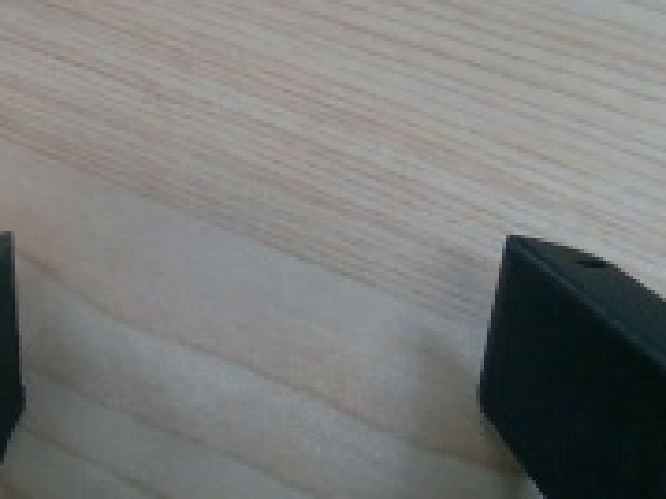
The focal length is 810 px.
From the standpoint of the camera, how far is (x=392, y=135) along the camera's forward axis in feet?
0.434

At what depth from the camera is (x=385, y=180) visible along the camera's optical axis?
0.128 m

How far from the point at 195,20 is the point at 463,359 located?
7.3 cm

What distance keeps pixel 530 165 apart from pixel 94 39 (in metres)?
0.074

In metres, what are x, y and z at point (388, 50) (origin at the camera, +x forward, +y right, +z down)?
(0.142, 0.009, -0.034)

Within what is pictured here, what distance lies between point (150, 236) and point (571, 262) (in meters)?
0.058

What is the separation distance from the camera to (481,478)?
4.21 inches

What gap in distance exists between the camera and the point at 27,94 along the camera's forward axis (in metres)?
0.126

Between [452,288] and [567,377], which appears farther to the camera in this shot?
[452,288]

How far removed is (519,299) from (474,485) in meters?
0.029

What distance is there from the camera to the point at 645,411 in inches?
2.86

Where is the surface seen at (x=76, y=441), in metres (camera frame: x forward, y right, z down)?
(0.100, -0.033, 0.025)

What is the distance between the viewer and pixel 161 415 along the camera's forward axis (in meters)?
0.104

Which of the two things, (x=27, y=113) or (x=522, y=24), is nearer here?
(x=27, y=113)

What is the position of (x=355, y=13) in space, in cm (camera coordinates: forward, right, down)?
(14.5, 0.3, -4.1)

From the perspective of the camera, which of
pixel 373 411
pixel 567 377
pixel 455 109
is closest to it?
pixel 567 377

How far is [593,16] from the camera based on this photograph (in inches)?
5.99

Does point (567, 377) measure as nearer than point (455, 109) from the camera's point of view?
Yes

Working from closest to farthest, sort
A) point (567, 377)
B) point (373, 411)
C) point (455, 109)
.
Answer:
point (567, 377) → point (373, 411) → point (455, 109)

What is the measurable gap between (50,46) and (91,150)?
0.078ft

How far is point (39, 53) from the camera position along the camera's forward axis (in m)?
0.131

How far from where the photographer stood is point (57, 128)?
0.124 metres
